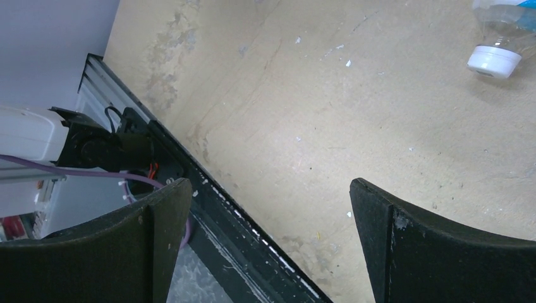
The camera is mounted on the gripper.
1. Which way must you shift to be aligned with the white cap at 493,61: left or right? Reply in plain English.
To line up with the white cap at 493,61, the gripper must shift right.
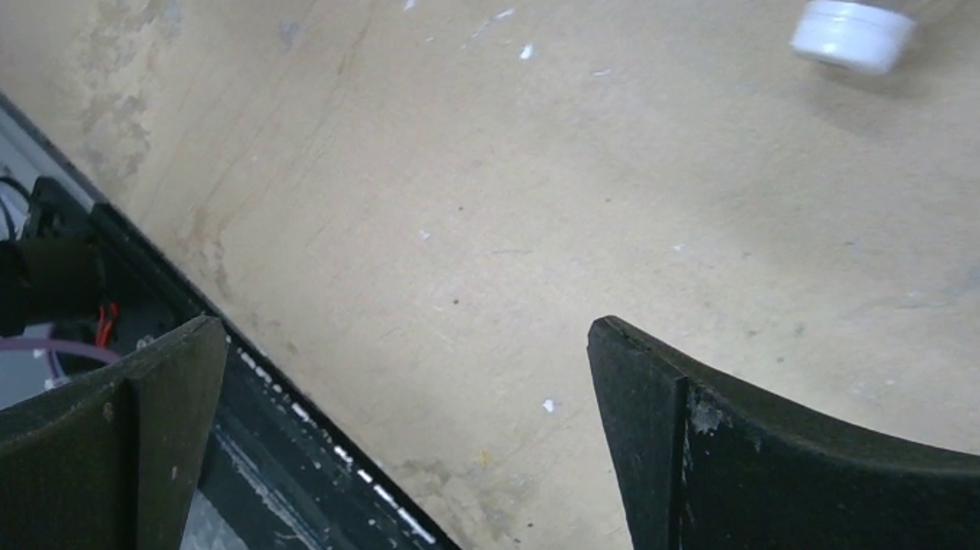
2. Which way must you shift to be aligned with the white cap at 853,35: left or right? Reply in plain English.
To line up with the white cap at 853,35, the gripper must shift right.
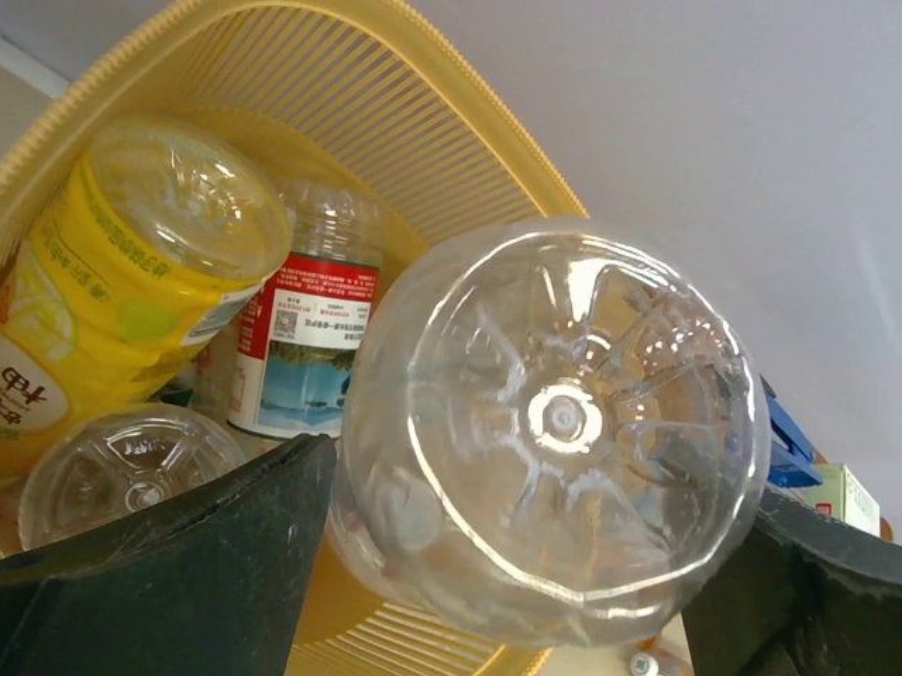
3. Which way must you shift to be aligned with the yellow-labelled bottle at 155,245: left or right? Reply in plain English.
To line up with the yellow-labelled bottle at 155,245, the gripper must shift left.
